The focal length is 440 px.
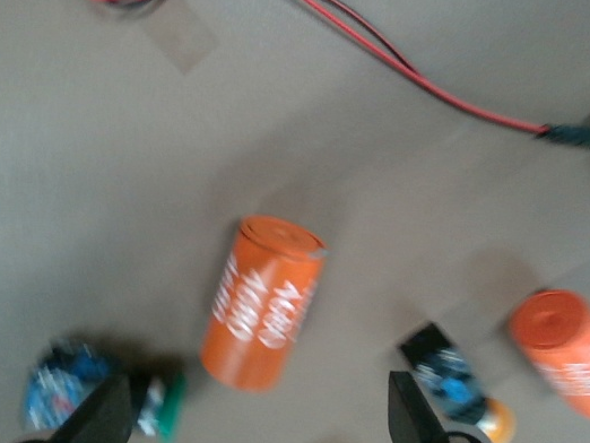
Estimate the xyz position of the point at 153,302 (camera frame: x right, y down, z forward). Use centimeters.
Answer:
(-7.9, 4.5, 24.4)

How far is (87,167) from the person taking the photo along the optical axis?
0.214 m

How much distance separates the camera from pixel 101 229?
225mm

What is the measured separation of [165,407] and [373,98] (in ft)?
0.658

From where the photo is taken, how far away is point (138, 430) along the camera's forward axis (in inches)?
10.66

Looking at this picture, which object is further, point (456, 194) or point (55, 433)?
point (456, 194)

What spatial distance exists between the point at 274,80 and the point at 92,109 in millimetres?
88

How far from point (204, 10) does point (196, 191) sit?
0.087 meters

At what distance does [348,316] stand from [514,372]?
0.138 metres

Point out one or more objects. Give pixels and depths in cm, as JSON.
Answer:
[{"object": "orange cylinder", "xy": [263, 303], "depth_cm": 21.0}]

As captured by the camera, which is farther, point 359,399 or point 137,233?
point 359,399

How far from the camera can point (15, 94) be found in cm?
19.8

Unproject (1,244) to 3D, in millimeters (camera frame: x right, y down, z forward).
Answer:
(-149, 12, 218)

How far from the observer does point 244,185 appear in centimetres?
23.1

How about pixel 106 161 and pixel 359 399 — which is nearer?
pixel 106 161

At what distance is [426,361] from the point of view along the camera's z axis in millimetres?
258

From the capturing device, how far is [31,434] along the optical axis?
0.845 feet

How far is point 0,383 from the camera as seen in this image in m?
0.244
